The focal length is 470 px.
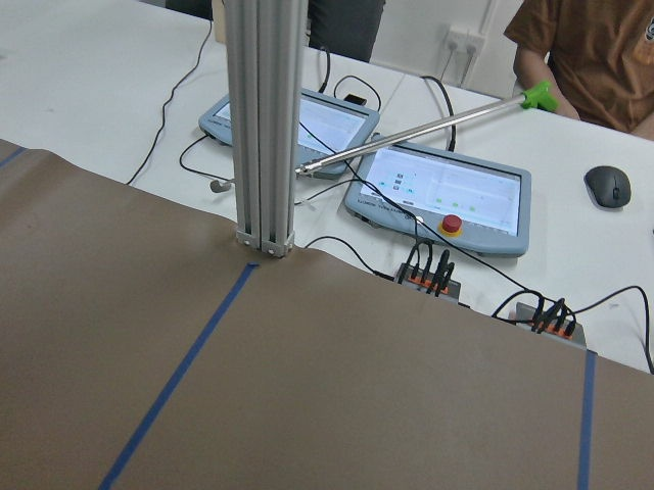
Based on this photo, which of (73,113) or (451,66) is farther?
(451,66)

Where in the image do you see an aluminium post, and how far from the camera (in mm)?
[263, 123], 448 mm

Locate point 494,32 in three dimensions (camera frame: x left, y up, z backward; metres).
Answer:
(-0.747, 0.954, -2.127)

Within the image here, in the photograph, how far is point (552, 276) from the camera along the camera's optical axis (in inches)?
29.28

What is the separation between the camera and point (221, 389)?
47.2cm

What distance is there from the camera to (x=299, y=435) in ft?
1.475

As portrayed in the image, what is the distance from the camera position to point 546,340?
0.542m

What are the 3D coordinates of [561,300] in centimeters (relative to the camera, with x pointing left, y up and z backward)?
(-30.3, -7.4, -61.3)

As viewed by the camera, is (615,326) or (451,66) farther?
(451,66)

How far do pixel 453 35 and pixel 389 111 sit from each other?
4.697 feet

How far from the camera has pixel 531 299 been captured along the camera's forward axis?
27.85 inches

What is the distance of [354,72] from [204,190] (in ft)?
1.663

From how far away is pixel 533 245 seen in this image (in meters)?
0.784

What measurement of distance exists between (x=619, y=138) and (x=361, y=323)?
825 millimetres

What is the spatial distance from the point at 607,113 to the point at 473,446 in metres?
1.138

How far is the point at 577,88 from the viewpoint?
1280mm

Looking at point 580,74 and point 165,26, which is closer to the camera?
point 165,26

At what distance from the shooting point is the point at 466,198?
804 mm
